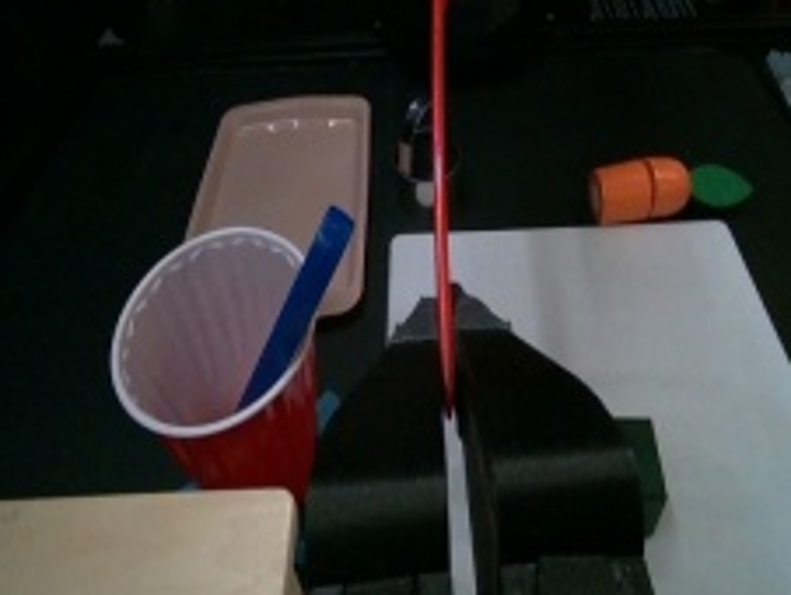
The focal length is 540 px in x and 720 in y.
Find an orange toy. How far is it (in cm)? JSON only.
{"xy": [638, 187], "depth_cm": 38.7}
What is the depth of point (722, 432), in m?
0.297
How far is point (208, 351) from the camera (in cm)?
24.9
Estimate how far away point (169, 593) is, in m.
0.146
